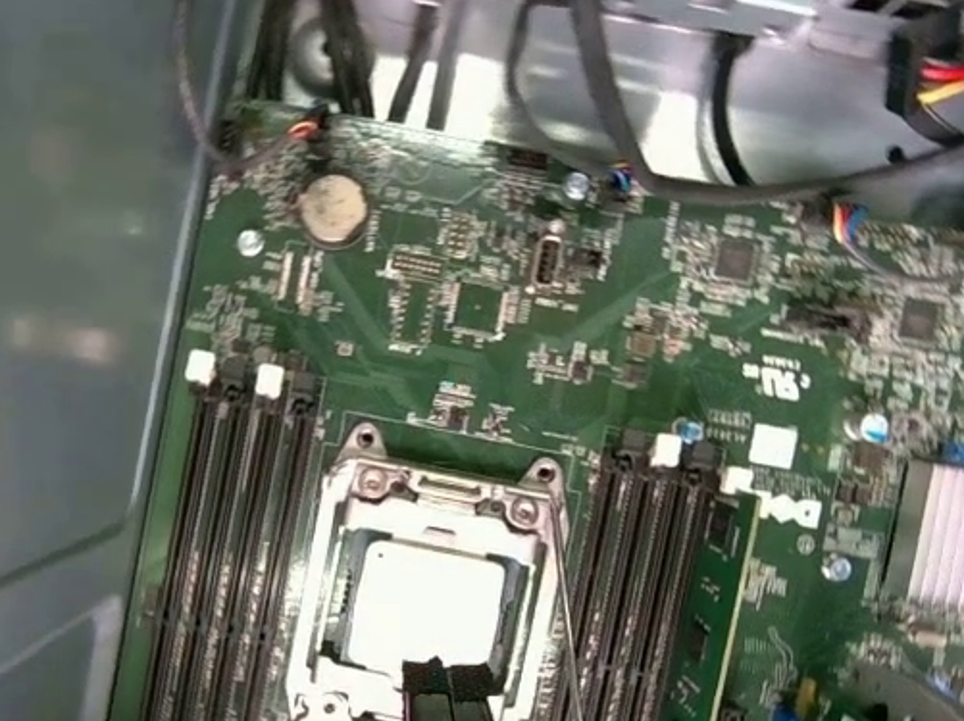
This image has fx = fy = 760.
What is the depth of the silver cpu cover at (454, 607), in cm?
23.4
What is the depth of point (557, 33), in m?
0.245
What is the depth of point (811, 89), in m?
0.242
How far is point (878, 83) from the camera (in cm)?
24.2
